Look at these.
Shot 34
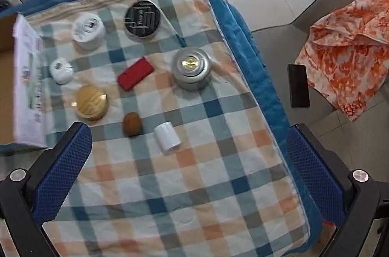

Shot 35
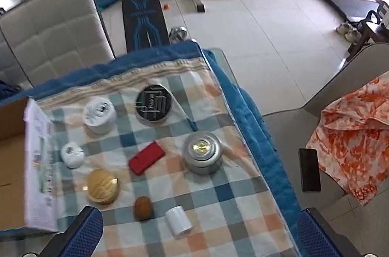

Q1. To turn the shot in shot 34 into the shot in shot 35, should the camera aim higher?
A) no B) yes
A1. B) yes

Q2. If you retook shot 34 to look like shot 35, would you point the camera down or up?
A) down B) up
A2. B) up

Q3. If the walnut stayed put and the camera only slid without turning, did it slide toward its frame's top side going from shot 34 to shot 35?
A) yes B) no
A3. A) yes

